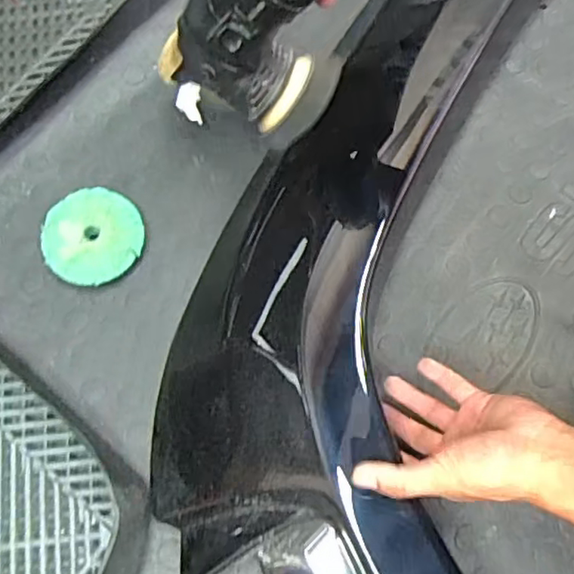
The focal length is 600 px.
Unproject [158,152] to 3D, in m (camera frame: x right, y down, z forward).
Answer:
(-0.134, -0.139, 0.625)

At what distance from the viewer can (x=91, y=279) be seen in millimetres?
572

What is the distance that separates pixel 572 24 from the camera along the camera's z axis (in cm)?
66.8

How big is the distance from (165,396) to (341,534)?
0.642 ft

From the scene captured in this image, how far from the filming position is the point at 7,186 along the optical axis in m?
0.605

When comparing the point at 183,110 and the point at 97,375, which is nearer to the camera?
the point at 97,375

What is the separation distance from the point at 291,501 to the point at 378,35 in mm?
429

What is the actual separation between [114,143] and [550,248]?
455 millimetres

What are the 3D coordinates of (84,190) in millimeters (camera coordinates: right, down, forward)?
(-200, -95, 594)

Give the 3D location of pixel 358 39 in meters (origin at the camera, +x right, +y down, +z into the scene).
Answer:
(0.070, -0.242, 0.591)

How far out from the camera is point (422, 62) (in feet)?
1.825

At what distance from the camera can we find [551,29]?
0.666 meters

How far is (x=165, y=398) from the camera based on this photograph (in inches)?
21.23

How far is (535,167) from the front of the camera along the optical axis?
2.053 ft

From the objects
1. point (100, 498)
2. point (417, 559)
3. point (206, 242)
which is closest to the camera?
point (417, 559)

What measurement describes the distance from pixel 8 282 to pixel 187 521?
0.285 m

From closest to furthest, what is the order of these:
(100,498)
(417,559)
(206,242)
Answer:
(417,559) → (100,498) → (206,242)

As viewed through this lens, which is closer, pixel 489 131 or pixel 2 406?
pixel 2 406

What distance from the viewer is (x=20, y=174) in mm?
609

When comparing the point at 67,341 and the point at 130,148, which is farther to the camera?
the point at 130,148

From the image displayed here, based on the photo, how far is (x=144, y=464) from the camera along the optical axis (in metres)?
0.532

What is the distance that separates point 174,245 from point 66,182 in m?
0.131

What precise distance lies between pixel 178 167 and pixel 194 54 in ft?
0.444
